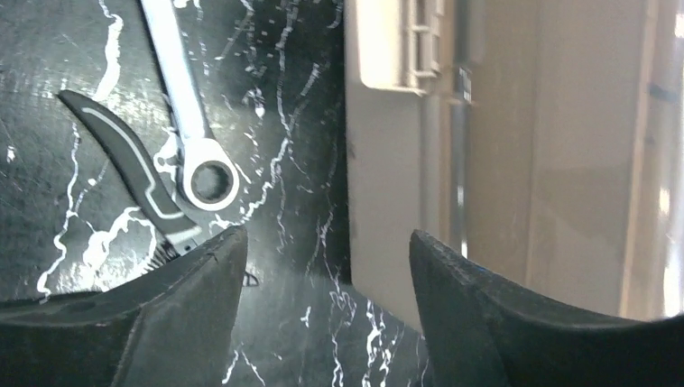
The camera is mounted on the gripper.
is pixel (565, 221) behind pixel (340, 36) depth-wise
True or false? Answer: False
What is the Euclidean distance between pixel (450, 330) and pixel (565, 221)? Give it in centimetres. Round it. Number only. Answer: 15
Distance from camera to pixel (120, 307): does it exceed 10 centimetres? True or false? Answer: False
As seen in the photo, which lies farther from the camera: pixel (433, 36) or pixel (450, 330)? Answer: pixel (433, 36)
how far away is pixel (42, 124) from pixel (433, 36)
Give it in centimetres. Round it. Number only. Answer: 21
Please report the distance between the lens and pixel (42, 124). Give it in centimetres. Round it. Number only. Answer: 19
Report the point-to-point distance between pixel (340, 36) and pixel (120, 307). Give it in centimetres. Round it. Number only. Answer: 28
